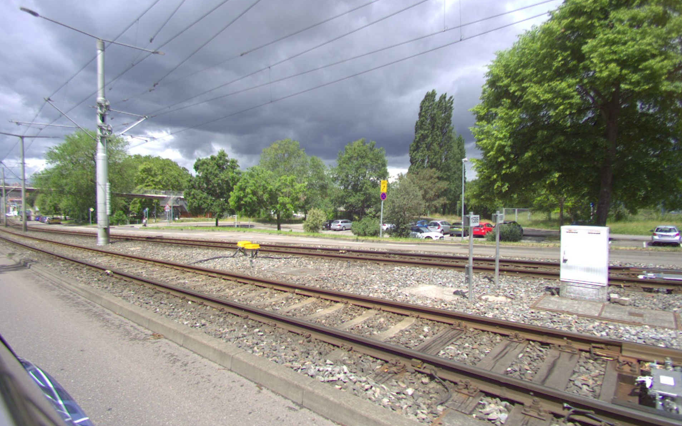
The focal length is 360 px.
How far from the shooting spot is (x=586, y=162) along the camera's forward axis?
1471 centimetres

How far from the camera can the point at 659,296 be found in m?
5.78

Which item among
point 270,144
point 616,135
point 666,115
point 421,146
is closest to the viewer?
point 616,135

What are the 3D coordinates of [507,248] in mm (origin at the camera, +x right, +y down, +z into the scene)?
(6444, 1350, 13909)

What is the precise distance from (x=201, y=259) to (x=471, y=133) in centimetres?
1263

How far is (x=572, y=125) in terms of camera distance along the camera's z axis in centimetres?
1476

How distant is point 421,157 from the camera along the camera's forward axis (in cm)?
6091

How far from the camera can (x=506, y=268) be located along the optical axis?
904 centimetres

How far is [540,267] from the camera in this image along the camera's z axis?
8.82 meters

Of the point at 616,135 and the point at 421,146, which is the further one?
the point at 421,146

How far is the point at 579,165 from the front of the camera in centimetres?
1445

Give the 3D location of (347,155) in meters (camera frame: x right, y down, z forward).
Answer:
(0.95, -8.69, 55.18)

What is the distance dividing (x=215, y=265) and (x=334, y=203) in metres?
42.7

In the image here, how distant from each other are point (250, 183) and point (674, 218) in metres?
44.7

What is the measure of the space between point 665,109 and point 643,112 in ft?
5.95

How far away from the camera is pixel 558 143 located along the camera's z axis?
44.5ft

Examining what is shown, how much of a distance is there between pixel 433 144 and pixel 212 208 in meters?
37.0

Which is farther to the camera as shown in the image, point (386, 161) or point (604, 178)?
point (386, 161)

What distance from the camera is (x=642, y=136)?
16167 mm

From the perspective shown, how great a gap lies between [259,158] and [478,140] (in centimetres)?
5447

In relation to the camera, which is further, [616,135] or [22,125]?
[22,125]

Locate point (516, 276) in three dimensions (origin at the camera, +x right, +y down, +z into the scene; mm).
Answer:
(3735, 1307, 7684)

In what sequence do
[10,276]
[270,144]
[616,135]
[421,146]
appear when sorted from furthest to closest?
1. [270,144]
2. [421,146]
3. [616,135]
4. [10,276]
